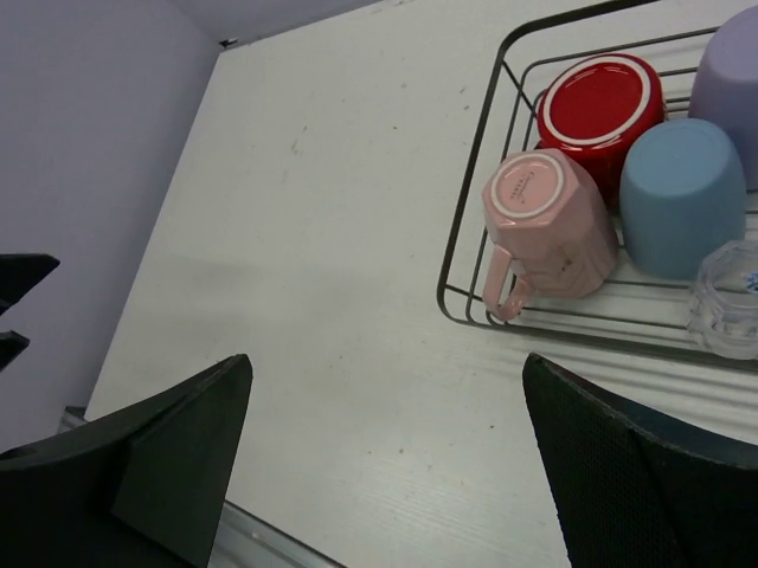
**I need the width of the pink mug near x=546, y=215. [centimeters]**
7.6

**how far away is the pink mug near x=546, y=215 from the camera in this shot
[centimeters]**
28.5

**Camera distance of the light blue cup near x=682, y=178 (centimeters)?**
25.5

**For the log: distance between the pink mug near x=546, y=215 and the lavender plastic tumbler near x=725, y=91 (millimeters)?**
120

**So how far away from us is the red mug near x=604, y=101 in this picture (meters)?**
0.315

